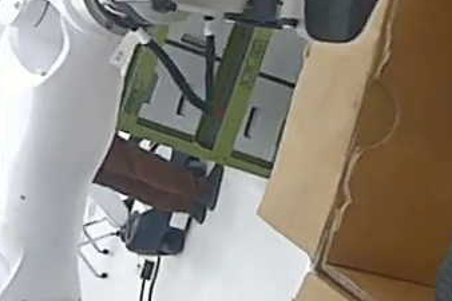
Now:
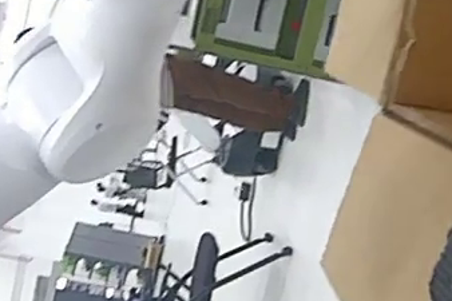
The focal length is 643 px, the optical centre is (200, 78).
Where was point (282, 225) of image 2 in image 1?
out of view
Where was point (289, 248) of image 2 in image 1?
out of view
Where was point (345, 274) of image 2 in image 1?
out of view
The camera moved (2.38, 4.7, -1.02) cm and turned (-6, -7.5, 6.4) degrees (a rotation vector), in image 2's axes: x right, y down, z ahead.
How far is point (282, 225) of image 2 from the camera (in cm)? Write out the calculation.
Same point in image 1: out of view, so can't triangulate
Depth by eye ≈ 319.3 cm
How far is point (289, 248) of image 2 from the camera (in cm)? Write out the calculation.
Same point in image 1: out of view, so can't triangulate
Depth by eye ≈ 303.0 cm
